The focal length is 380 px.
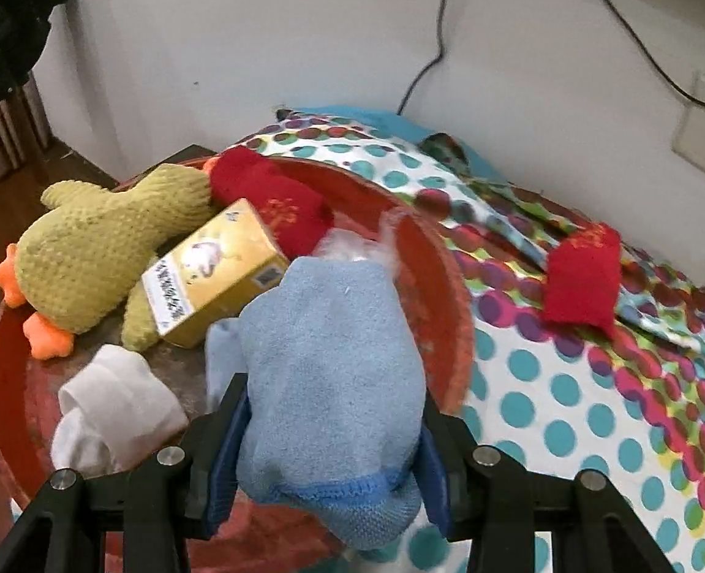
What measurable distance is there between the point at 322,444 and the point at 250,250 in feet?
0.47

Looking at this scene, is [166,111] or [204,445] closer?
[204,445]

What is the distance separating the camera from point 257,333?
0.370 feet

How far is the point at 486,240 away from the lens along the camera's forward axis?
30.4 centimetres

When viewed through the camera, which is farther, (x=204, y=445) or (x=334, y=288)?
(x=334, y=288)

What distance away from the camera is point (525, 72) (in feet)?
0.97

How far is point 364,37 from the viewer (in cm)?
37.1

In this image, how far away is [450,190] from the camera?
316mm

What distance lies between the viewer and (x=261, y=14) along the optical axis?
0.42m

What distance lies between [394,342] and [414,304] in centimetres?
15.2

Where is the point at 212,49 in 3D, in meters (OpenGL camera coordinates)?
(-0.232, 0.407, -0.522)

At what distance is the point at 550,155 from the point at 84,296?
0.42 m

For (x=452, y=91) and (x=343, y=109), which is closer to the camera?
(x=452, y=91)

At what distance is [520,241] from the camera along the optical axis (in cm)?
28.7

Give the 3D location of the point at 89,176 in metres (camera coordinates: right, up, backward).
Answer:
(-1.221, 0.520, -1.400)

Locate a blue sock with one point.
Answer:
(329,393)

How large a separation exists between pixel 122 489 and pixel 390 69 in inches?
17.49

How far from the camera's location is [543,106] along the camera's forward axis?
30.5cm
